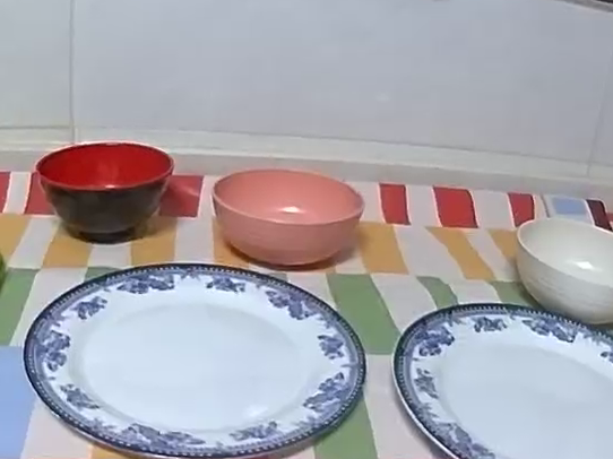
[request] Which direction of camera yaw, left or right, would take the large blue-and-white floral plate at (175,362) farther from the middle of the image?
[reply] right
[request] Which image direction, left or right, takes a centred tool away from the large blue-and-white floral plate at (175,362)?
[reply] right
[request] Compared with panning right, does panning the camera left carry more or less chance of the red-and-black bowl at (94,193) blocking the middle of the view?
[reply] more
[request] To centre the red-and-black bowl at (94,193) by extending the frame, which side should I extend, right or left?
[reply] left
